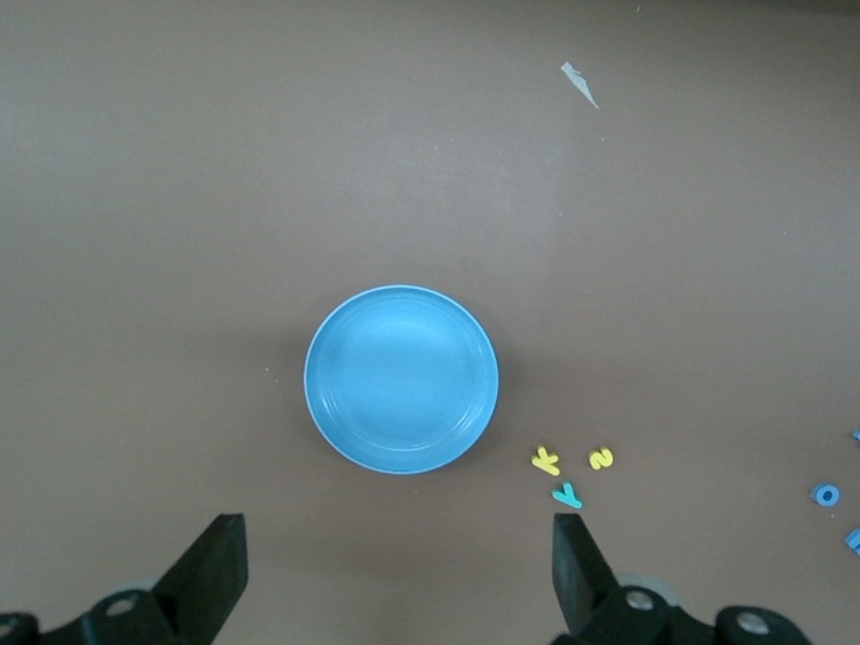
(1) Ignore everything else; how wide is the blue plate, in cm?
Solution: 19.7 centimeters
